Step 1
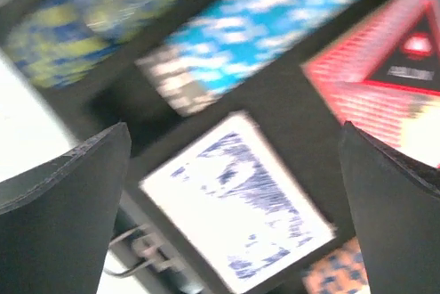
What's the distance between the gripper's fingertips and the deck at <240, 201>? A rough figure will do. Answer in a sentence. I'd put it at 3 inches.
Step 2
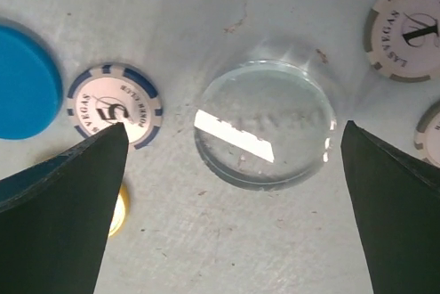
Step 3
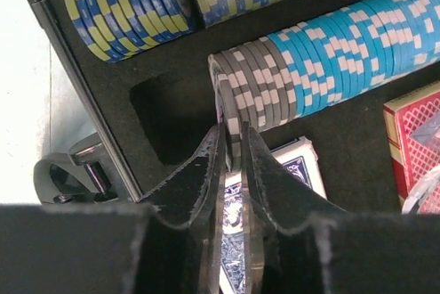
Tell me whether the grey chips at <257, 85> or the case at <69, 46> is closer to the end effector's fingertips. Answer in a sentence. The grey chips are nearer.
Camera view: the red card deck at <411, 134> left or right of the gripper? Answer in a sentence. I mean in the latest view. I'm going with right.
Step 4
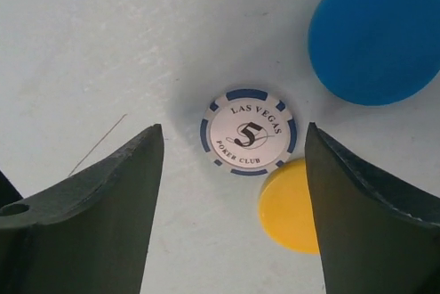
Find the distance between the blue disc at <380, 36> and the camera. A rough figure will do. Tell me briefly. Depth: 5 inches.
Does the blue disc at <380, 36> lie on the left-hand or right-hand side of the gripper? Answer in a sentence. For the blue disc at <380, 36>, it's right.
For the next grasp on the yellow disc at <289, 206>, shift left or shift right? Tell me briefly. Right, judging by the image.
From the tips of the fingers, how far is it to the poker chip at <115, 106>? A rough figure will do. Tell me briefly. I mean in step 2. Around 2 inches, I'd say.
